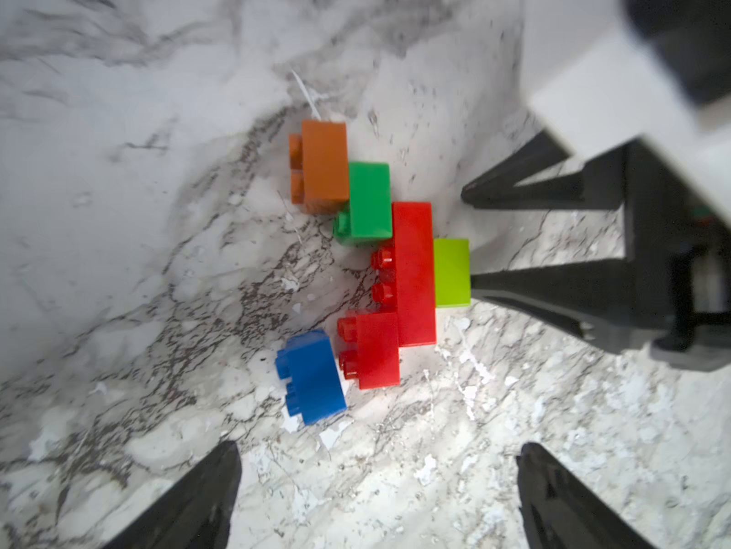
1. State whether the lime green brick at (444, 250) appears left or right of the gripper.
Should be right.
2. Are my fingertips within 24 millimetres of the blue brick at (307, 376)?
no
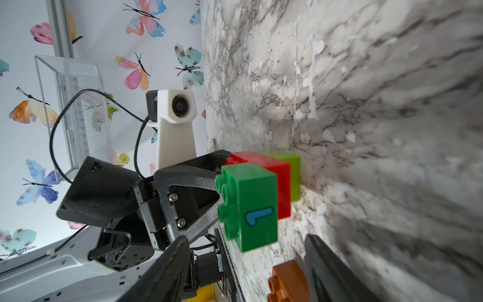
3. Are my fingertips within 16 millimetres of the green brick at (257, 222)?
no
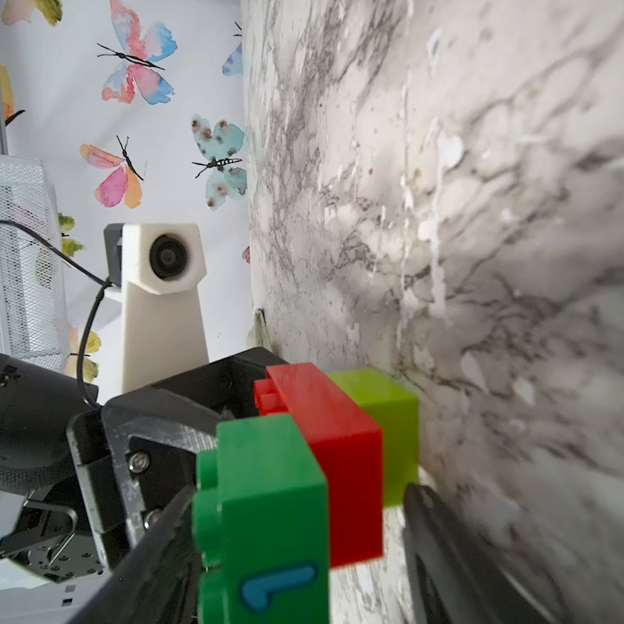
4. Are my fingertips within 70 millimetres of the lime green brick at (374, 399)?
yes
